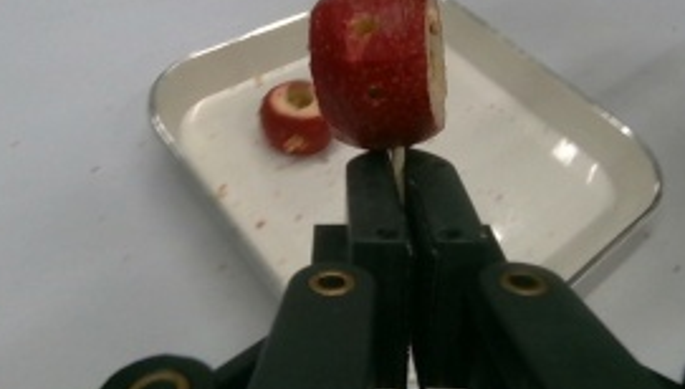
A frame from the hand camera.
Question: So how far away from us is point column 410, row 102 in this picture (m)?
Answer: The depth is 0.085 m.

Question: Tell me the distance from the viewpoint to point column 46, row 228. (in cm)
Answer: It's 17.8 cm away.

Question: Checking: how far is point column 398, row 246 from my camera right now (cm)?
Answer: Its depth is about 7.8 cm.

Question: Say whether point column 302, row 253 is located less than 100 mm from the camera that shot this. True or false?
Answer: False

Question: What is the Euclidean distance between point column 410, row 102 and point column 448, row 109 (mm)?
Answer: It comes to 153 mm.

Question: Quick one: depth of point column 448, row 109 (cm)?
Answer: Point column 448, row 109 sits about 23.2 cm away.

